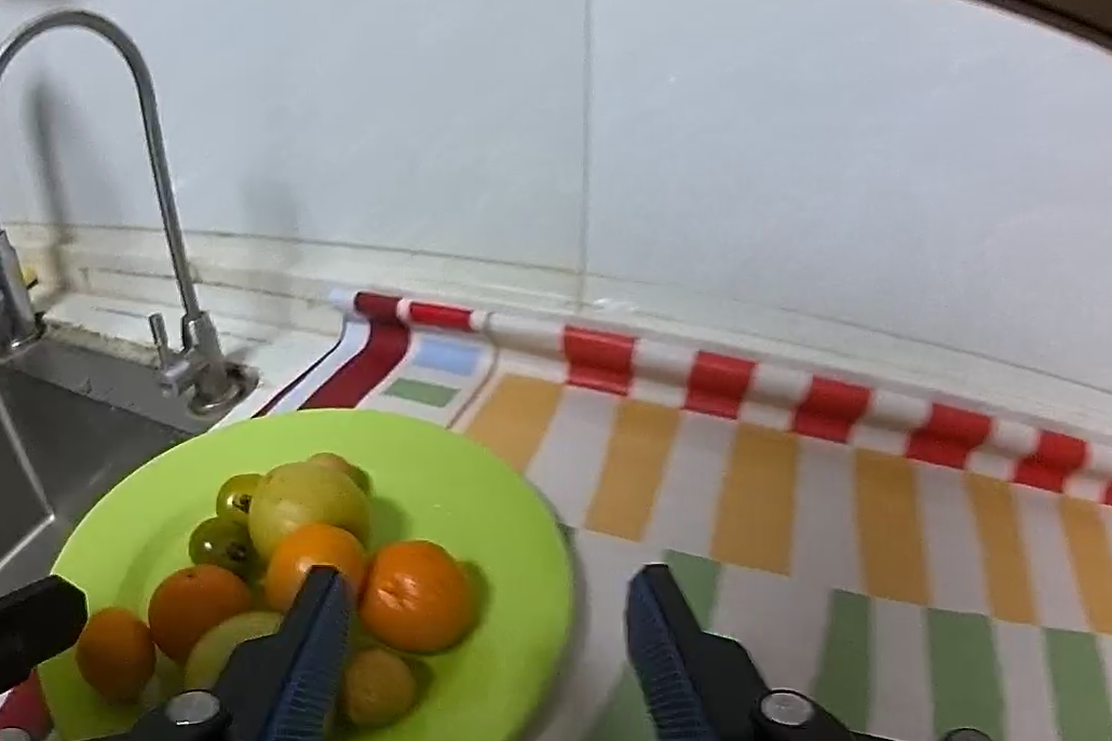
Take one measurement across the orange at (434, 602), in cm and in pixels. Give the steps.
True size ≈ 4.3 cm
Opposite edges: (365, 581), (479, 616)
Apparent size = sqrt((479 - 365)^2 + (616 - 581)^2) = 119 px
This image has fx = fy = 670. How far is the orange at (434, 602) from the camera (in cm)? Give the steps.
Depth = focal length * true size / apparent size = 670 * 4.3 / 119 = 24.2 cm
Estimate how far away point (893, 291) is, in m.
0.305
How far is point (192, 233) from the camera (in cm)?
48.1
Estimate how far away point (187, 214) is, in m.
0.471
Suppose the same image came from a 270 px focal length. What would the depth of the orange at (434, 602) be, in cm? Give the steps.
Depth = focal length * true size / apparent size = 270 * 4.3 / 119 = 9.8 cm
